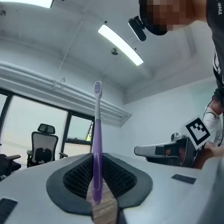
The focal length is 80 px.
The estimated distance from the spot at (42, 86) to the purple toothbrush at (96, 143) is 2.22 m.
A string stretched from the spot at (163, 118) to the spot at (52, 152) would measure 2.83 m.
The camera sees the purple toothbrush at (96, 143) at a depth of 0.11 m.
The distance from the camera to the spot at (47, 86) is 1.40 m.
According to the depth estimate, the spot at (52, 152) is 1.16 m from the camera.
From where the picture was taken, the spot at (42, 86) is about 1.45 m away.
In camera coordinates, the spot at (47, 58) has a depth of 1.54 m.
